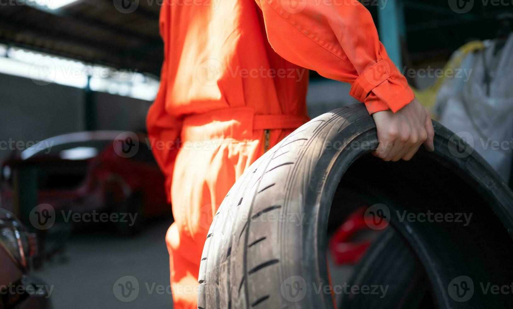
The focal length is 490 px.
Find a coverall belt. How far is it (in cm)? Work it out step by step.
Location: (235, 124)
Endpoints: (182, 126), (308, 118)
Size in pixels = √((308 - 182)² + (126 - 118)²) = 126 px
Actual size ≈ 31.6 cm
Distance = focal length × actual size / size in pixels = 490 × 31.6 / 126 = 122.9 cm
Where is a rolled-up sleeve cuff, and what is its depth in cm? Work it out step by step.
Location: (382, 88)
Endpoints: (354, 81), (414, 96)
Size in pixels = √((414 - 354)² + (96 - 81)²) = 62 px
Actual size ≈ 13.2 cm
Distance = focal length × actual size / size in pixels = 490 × 13.2 / 62 = 104.3 cm
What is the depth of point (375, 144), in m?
1.07
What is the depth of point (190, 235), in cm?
124.9
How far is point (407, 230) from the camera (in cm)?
139.5
